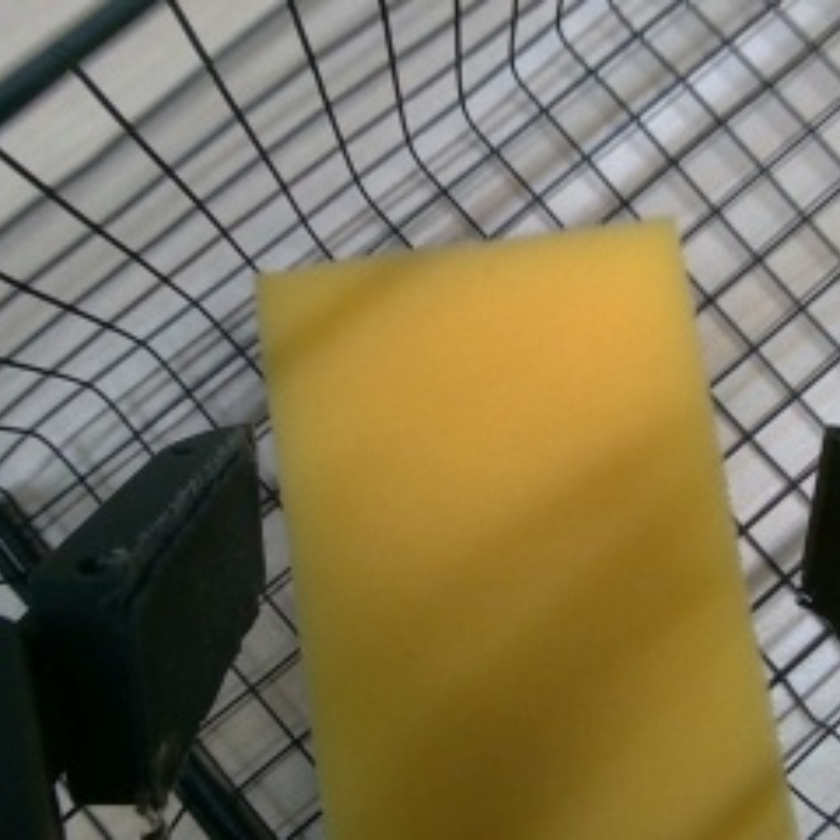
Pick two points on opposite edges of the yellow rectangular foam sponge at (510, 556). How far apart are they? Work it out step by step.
Actual size ~ 6.5 cm
Endpoints: (296, 585), (733, 527)
Size in pixels = sqrt((733 - 296)**2 + (585 - 527)**2) = 441 px
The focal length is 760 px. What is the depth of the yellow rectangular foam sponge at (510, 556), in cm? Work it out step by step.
Depth = focal length * actual size / size in pixels = 760 * 6.5 / 441 = 11.2 cm
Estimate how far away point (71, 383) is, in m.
0.151
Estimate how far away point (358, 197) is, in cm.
15.6
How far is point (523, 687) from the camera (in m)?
0.108
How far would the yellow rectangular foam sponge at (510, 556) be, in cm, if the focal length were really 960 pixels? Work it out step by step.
Depth = focal length * actual size / size in pixels = 960 * 6.5 / 441 = 14.1 cm
